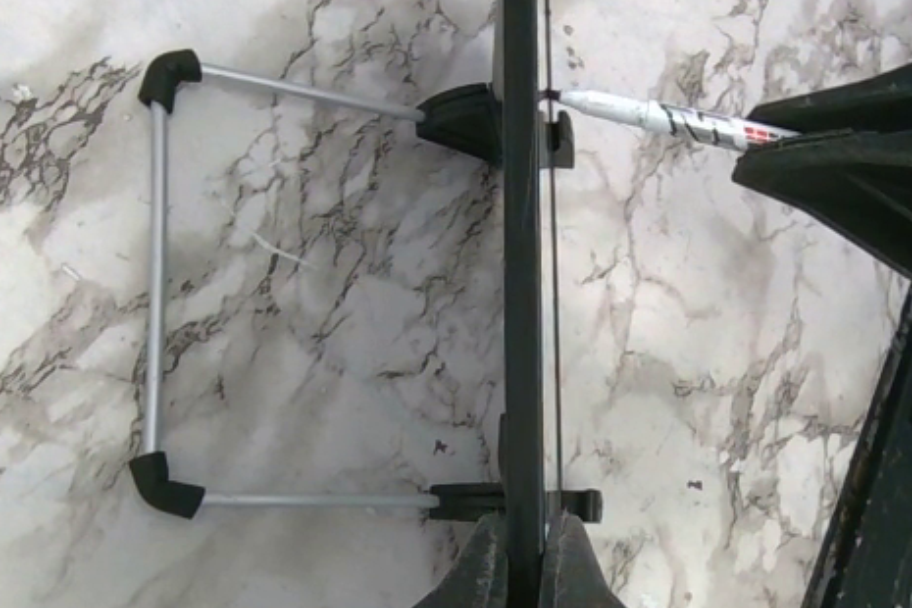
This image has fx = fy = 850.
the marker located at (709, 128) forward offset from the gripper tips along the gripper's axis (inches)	6.9
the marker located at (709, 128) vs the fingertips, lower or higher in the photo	higher
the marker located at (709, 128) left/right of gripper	right
